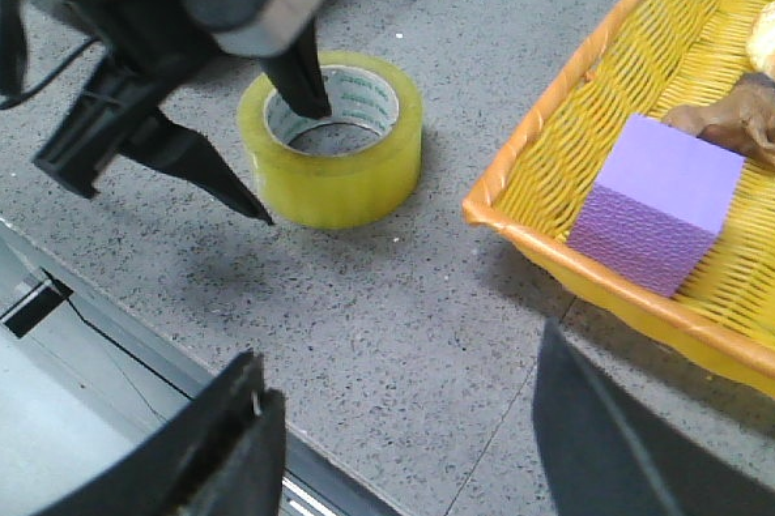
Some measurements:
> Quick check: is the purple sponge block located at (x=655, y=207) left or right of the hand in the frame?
Right
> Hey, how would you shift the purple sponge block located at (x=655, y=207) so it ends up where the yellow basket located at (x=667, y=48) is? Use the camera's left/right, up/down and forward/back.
6.9 cm to the right, then 11.2 cm up, then 15.0 cm forward
